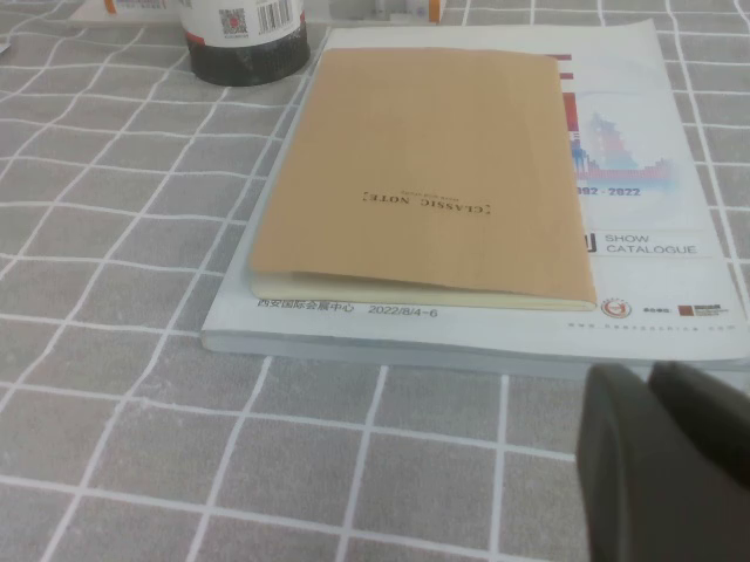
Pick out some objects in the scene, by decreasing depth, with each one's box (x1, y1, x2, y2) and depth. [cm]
1. black bottle: [179, 0, 311, 85], 45.4 cm
2. brown notebook: [250, 48, 595, 310], 33.9 cm
3. white catalogue book: [202, 22, 750, 377], 29.3 cm

